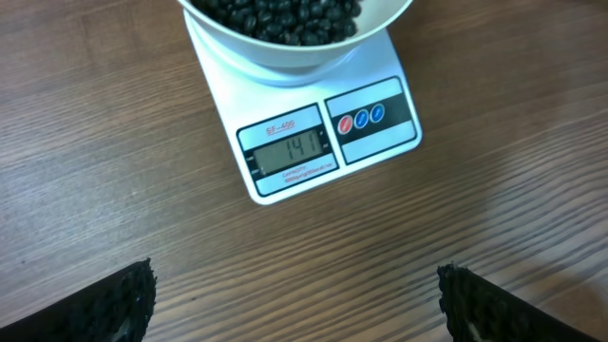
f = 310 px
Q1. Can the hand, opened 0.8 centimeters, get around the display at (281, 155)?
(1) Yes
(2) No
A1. (2)

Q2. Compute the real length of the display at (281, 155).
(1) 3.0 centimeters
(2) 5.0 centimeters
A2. (2)

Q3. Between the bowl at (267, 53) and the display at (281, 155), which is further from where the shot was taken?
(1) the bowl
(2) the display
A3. (2)

